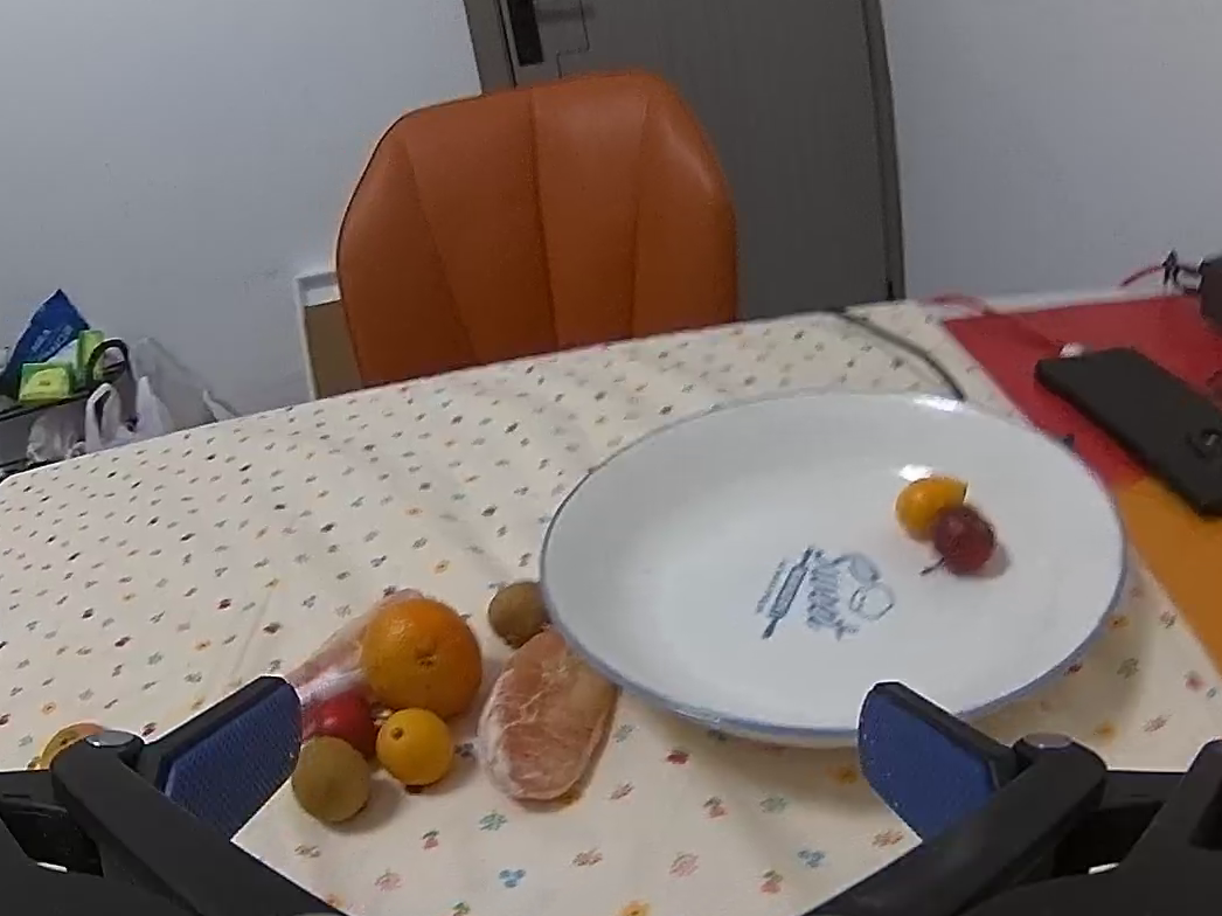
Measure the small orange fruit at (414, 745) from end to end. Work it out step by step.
True size ≈ 2.6 cm
Edge pixels: (388, 719), (444, 775)
Size in pixels = √((444 − 388)² + (775 − 719)²) = 79 px
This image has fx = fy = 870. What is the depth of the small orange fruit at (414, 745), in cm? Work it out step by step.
Depth = focal length × true size / size in pixels = 870 × 2.6 / 79 = 28.6 cm
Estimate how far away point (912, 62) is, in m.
1.567
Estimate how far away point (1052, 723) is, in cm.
23.9
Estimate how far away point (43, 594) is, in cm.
43.2
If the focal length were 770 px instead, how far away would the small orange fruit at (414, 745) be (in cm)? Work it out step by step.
Depth = focal length × true size / size in pixels = 770 × 2.6 / 79 = 25.3 cm
